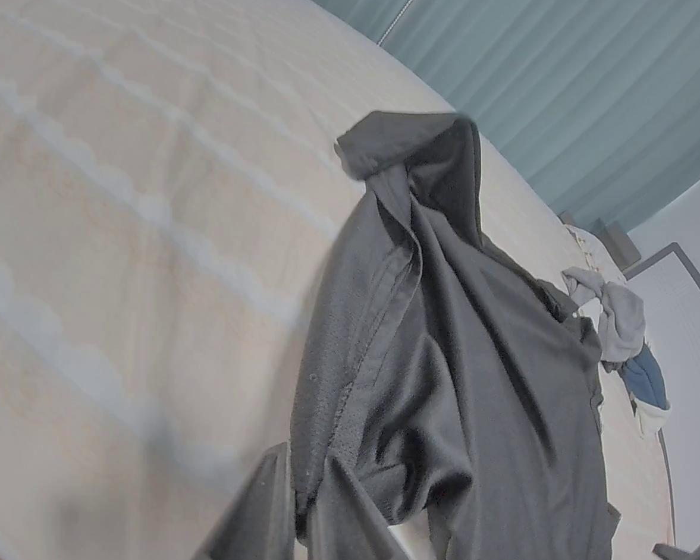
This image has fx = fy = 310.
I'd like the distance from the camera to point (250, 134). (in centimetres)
approximately 20.8 centimetres
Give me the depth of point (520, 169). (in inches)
approximately 58.9 inches
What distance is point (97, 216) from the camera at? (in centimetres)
approximately 10.9 centimetres
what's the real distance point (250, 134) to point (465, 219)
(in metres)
approximately 0.215 metres
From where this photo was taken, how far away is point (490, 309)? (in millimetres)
approximately 257 millimetres
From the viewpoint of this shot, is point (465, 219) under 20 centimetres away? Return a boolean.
false
